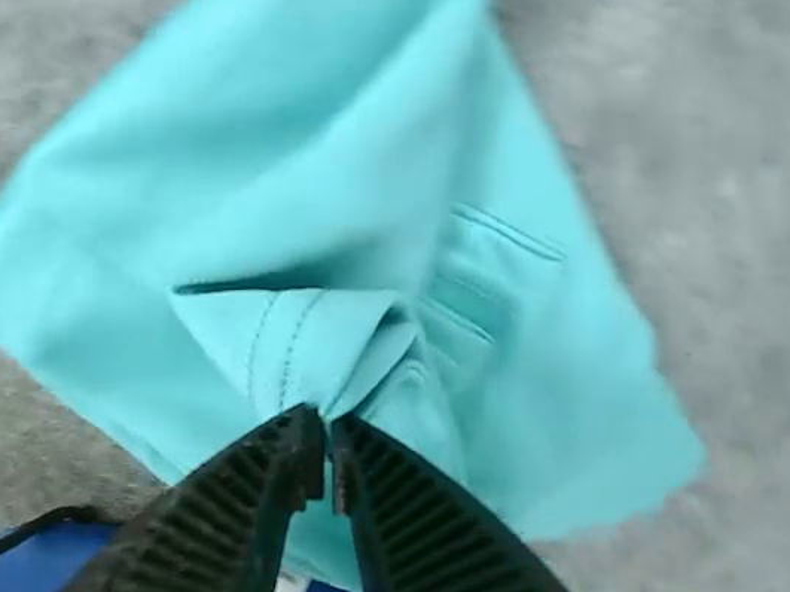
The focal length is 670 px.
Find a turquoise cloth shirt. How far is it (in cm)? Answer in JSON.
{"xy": [307, 231], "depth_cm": 15.3}
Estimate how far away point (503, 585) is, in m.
0.09
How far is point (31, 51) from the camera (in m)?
0.16
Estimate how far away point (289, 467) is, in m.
0.12
